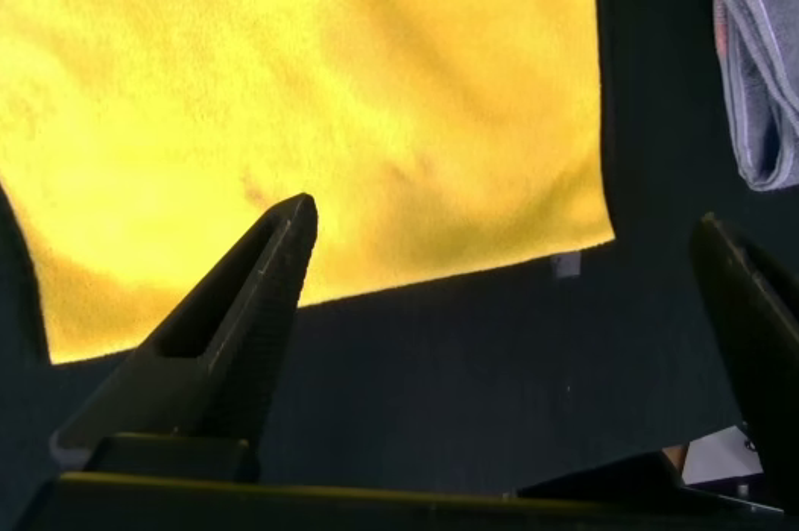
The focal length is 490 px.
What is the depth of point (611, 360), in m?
0.324
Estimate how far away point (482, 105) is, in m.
0.235
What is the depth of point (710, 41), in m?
0.262
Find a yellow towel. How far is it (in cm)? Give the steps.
Pixel: (313, 123)
Opposite edges: (0, 182), (602, 182)
Apparent size = 602 − 0 = 602 px
Physical size ≈ 28.0 cm
Depth = focal length × physical size / apparent size = 490 × 28.0 / 602 = 22.8 cm
